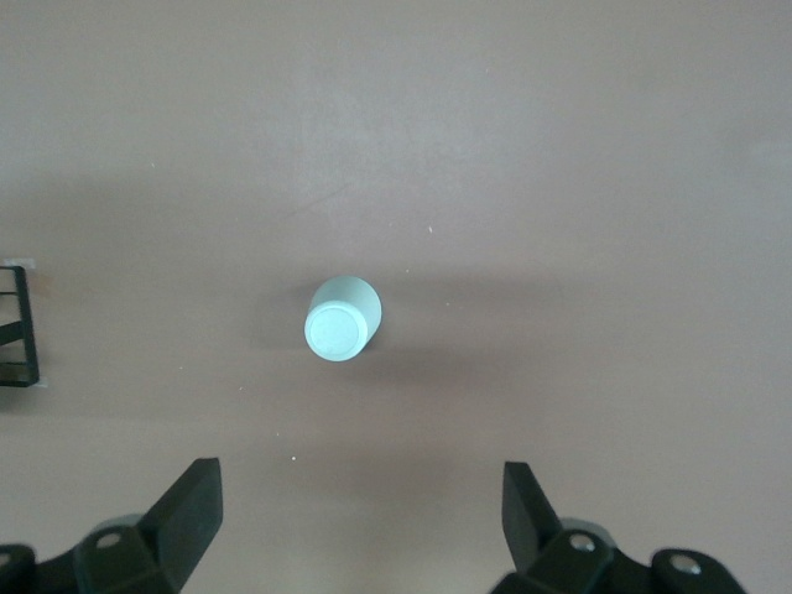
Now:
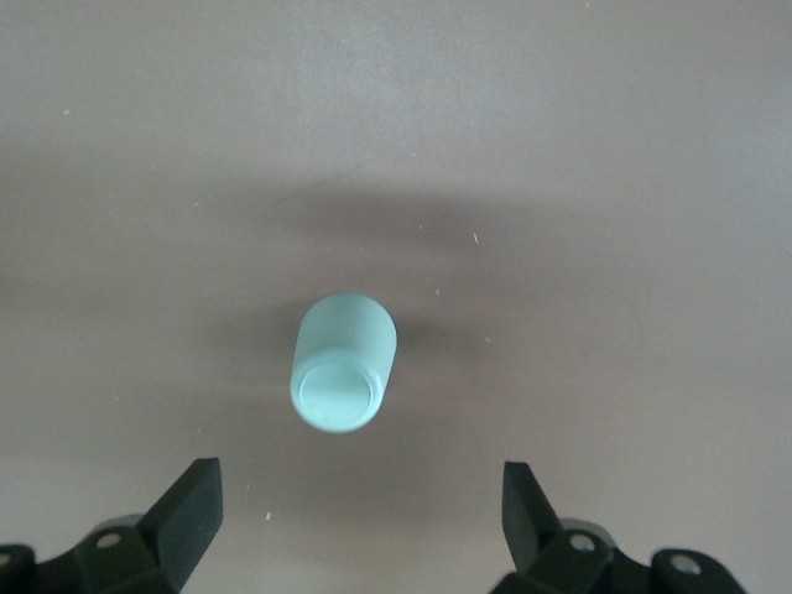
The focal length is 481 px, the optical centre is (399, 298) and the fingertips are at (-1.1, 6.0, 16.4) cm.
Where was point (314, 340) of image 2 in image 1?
[321, 300]
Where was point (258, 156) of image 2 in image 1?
[275, 182]
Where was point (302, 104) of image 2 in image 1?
[305, 148]
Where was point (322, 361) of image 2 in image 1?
[327, 309]
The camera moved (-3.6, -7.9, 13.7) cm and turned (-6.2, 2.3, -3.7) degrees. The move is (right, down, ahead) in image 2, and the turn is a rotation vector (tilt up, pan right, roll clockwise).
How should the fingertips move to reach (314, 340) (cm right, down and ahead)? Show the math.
Match in image 1: (321, 300)
Lens distortion: small
Corrected for the turn = (321, 300) rotated by (6.2, -2.3, 3.7) degrees = (302, 242)
Parallax in y = 242 - 340 = -98 px
Pixels from centre = 242 - 298 = -56 px
Depth = (focal length · move down - pixels from centre · move ahead) / parallax = (481 · (-7.9) - (-56) · 13.7) / (-98) = (-3799.9 - (-767.2)) / (-98) = -3032.7 / (-98) = 30.9 cm
Right of the camera = (x - centre x) · depth / focal length = (314 - 399) · 30.9 / 481 = -5.5 cm
Down from the camera = (y - centre y) · depth / focal length = (340 - 298) · 30.9 / 481 = 2.7 cm
Offset = (right, down, depth) - fingertips = (-5.5, 2.7, 30.9) - (-1.1, 6.0, 16.4) = (-4.4, -3.3, 14.5) cm
Between the fingers? no
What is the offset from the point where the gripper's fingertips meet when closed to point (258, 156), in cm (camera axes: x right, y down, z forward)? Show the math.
Match in image 1: (275, 182)
Lens distortion: small
Corrected for the turn = (275, 182) rotated by (6.2, -2.3, 3.7) degrees = (259, 115)
Parallax in y = 115 - 156 = -41 px
Pixels from centre = 115 - 298 = -183 px
Depth = (focal length · move down - pixels from centre · move ahead) / parallax = (481 · (-7.9) - (-183) · 13.7) / (-41) = (-3799.9 - (-2507.1)) / (-41) = -1292.8 / (-41) = 31.5 cm
Right of the camera = (x - centre x) · depth / focal length = (258 - 399) · 31.5 / 481 = -9.2 cm
Down from the camera = (y - centre y) · depth / focal length = (156 - 298) · 31.5 / 481 = -9.3 cm
Offset = (right, down, depth) - fingertips = (-9.2, -9.3, 31.5) - (-1.1, 6.0, 16.4) = (-8.1, -15.3, 15.1) cm
Between the fingers? no
